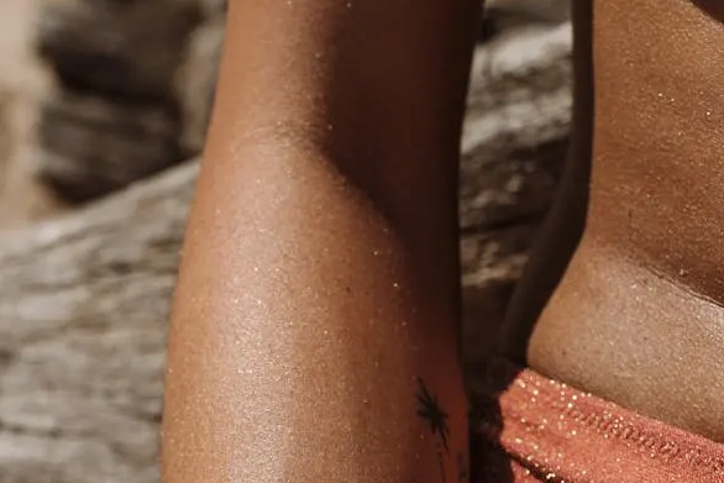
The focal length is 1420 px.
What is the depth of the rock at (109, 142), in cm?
246.9
